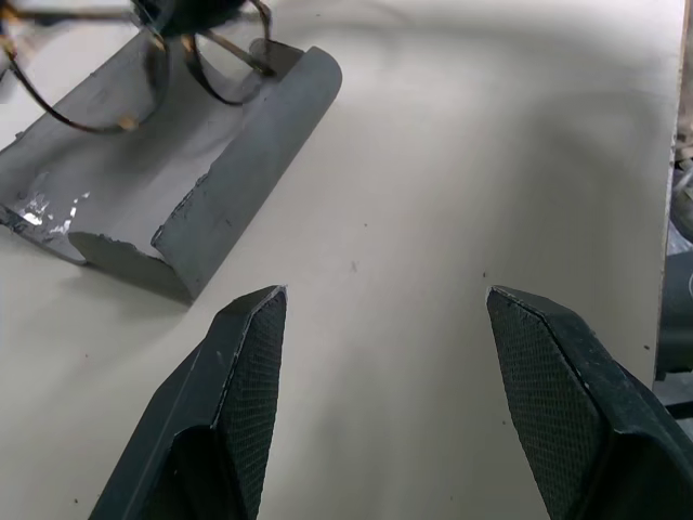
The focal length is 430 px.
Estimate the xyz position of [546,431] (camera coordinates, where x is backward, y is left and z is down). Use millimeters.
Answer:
(-74, -35, 30)

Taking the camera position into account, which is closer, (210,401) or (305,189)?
(210,401)

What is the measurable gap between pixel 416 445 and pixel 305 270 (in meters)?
0.09

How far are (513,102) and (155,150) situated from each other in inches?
8.02

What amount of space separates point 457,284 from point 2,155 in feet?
0.80

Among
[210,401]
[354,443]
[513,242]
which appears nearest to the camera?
[210,401]

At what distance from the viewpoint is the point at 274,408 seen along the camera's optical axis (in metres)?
0.09

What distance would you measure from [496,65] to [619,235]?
5.40 inches

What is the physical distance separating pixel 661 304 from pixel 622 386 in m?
0.13

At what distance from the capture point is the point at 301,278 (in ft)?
0.61

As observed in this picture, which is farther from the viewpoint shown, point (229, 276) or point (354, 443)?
point (229, 276)

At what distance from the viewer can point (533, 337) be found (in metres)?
0.08

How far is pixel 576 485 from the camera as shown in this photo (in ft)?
0.21

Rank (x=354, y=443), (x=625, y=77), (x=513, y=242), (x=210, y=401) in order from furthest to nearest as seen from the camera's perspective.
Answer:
(x=625, y=77) > (x=513, y=242) > (x=354, y=443) > (x=210, y=401)

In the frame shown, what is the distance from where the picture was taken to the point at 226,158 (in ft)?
0.61

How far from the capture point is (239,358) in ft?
0.23

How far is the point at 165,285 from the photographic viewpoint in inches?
7.24

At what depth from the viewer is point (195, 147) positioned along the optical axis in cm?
24.0

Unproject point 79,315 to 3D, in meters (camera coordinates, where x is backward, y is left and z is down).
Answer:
(-0.184, 0.117, 0.024)

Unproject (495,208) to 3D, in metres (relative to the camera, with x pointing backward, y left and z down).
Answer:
(-0.197, -0.068, -0.025)

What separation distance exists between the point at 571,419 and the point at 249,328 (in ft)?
0.18

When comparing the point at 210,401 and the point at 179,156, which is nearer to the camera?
the point at 210,401

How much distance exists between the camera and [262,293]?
95 millimetres
